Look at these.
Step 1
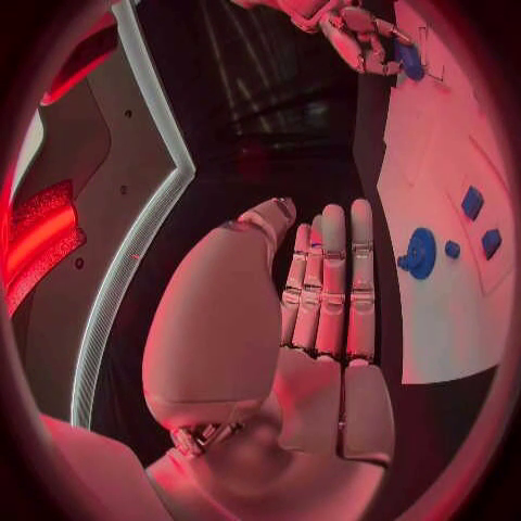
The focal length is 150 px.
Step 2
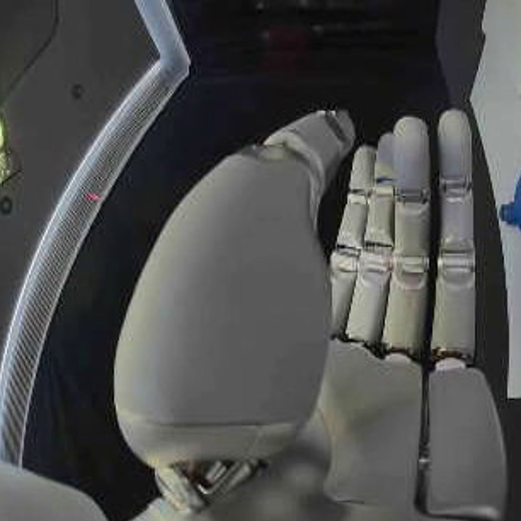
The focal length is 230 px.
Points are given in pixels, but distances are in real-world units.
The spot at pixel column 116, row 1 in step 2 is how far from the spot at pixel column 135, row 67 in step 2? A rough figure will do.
0.4m.
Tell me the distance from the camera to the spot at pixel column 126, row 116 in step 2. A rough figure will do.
1.4m.
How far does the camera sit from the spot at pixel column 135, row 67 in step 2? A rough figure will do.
1.3m.
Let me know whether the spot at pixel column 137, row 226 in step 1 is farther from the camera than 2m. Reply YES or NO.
NO.
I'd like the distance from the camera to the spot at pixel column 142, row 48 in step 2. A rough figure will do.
1.3m.
